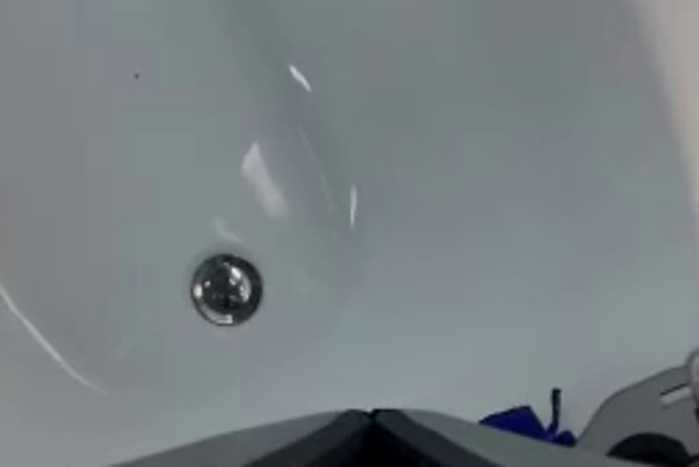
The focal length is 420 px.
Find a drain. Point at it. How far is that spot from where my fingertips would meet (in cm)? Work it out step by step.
Where the fingertips would meet: at (404, 412), depth ≈ 11.0 cm
Drain: at (219, 288), depth ≈ 37.4 cm
Ahead = object depth - fingertip depth = 37.4 - 11.0 = 26.4 cm
Right of the fingertips ≈ -15.3 cm
Down from the fingertips ≈ 1.0 cm
Straight-line distance = √(ahead² + right² + down²) = √(26.4² + (-15.3)² + 1.0²) = 30.5 cm
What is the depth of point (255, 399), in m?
0.374
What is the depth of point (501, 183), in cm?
34.1
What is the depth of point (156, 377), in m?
0.351
